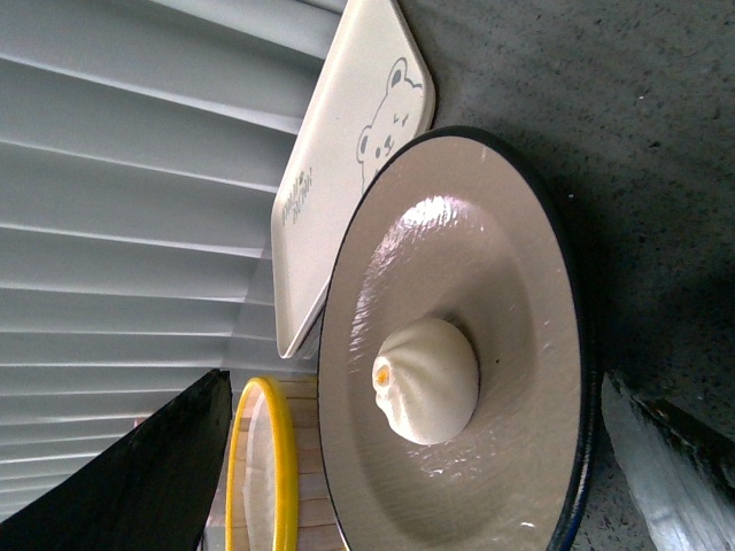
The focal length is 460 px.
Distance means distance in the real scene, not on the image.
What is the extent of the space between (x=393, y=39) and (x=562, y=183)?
25.7 cm

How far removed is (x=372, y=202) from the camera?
0.276 metres

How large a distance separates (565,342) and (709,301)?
4.9 cm

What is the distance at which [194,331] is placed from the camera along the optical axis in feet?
3.260

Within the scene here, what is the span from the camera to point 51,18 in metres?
0.464

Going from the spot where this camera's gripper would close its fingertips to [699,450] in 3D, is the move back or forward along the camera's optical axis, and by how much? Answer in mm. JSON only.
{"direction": "back", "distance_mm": 27}

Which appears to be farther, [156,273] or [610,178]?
[156,273]

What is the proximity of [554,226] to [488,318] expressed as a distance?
7.0 cm

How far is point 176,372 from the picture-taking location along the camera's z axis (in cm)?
113.2

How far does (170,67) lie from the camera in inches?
20.51

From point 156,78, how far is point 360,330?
0.417m

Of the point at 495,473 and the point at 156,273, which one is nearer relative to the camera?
the point at 495,473

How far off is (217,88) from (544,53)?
43.7 cm

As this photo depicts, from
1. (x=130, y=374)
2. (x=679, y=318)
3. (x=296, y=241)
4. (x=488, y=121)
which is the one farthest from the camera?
(x=130, y=374)

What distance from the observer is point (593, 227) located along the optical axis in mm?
186

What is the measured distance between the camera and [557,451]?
137mm

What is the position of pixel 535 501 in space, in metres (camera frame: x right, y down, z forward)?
(0.053, 0.070, 0.144)

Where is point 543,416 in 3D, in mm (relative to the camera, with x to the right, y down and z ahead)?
(58, 45, 150)

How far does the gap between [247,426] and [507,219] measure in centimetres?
40.3

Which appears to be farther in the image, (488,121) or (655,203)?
(488,121)

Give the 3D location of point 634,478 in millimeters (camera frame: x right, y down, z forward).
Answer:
(52, 39, 89)

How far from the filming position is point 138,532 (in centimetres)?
6.7

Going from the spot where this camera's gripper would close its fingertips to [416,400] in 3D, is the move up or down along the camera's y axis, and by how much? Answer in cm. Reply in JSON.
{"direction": "down", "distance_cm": 2.9}

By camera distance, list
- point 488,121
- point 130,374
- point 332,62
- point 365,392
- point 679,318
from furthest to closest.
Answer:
point 130,374, point 332,62, point 365,392, point 488,121, point 679,318

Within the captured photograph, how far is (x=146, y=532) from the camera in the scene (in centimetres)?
6.9

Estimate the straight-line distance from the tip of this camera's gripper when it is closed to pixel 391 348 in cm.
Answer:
11.3

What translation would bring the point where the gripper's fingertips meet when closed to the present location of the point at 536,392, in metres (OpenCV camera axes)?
(0.053, 0.018, 0.065)
